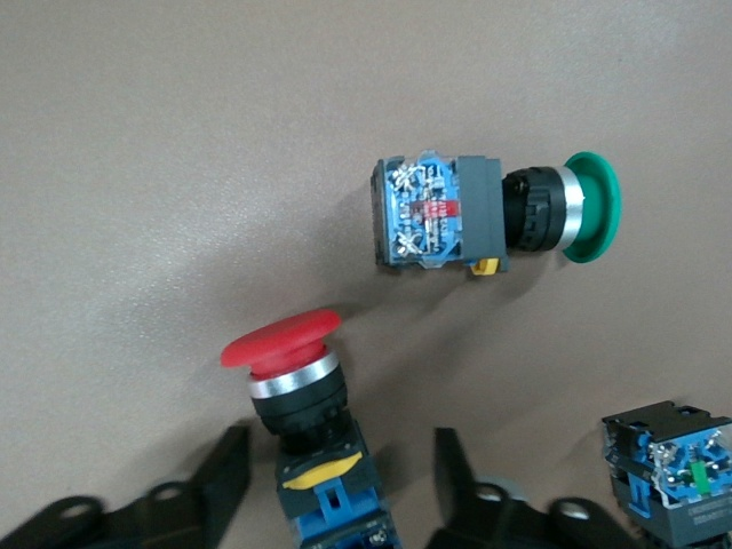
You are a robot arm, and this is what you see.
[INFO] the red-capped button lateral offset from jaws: left 1.3 centimetres
